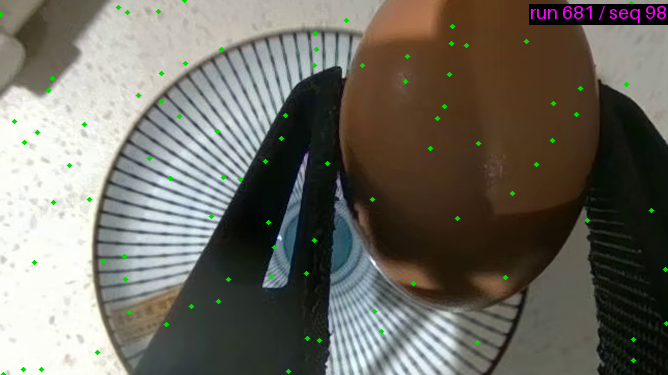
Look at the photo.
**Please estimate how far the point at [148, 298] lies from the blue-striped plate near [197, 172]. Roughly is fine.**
5 cm

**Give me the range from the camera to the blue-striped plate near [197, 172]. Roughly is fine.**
28 cm

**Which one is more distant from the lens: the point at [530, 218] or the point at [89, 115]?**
the point at [89, 115]

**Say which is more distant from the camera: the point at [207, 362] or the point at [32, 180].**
the point at [32, 180]

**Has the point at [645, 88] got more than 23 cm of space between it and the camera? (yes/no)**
yes

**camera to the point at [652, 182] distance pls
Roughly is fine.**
9 cm

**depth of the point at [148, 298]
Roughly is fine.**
28 cm

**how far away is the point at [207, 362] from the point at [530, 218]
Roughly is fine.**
6 cm

